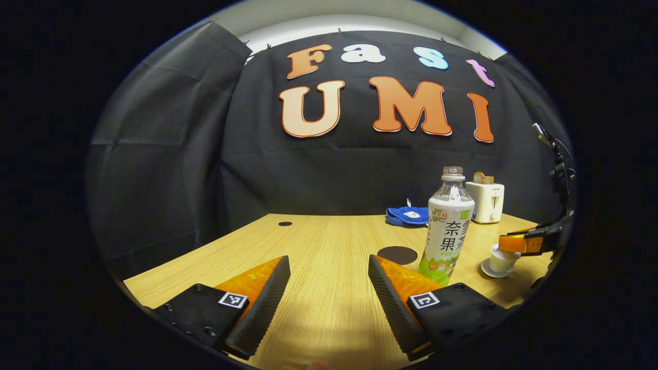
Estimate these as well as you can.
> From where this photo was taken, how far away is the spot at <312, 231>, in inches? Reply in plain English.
The distance between the lens and the spot at <312, 231> is 21.3 in.
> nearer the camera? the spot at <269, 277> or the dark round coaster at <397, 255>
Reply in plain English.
Comparing how far the spot at <269, 277> and the dark round coaster at <397, 255> are from the camera, the nearer is the spot at <269, 277>.
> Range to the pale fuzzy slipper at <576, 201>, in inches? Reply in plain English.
I can't see the pale fuzzy slipper here.
